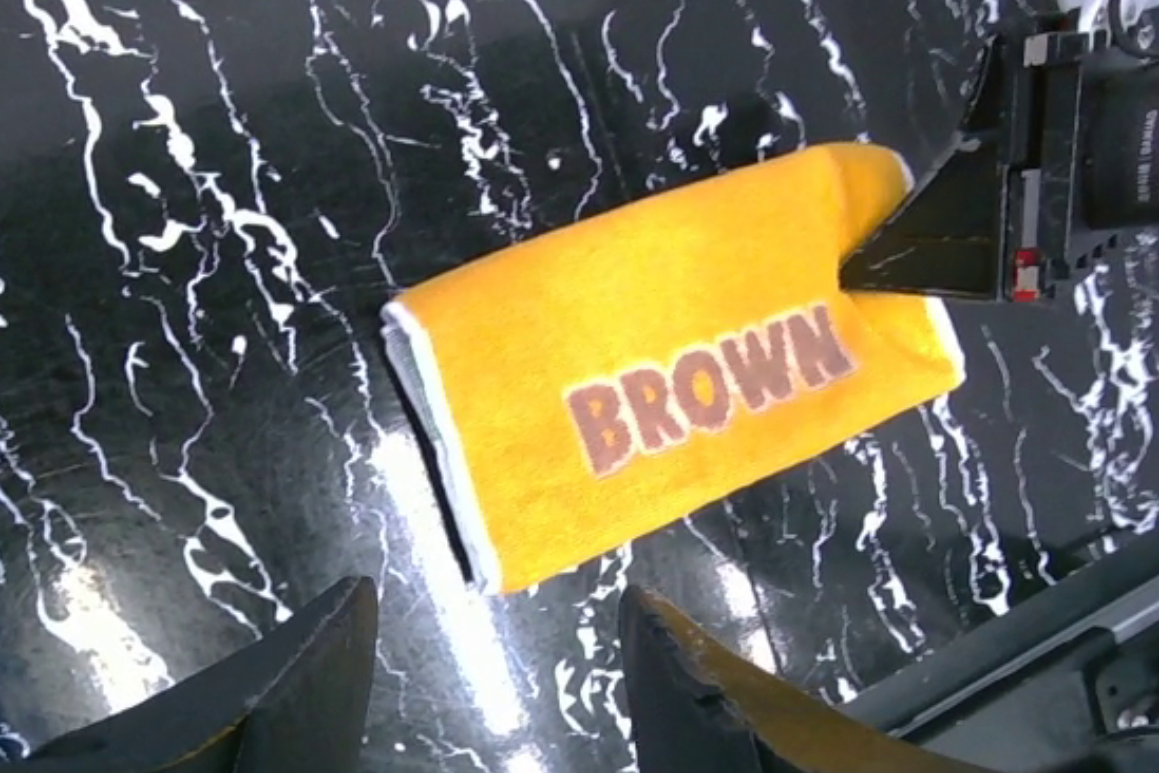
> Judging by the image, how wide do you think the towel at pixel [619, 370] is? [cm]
12.9
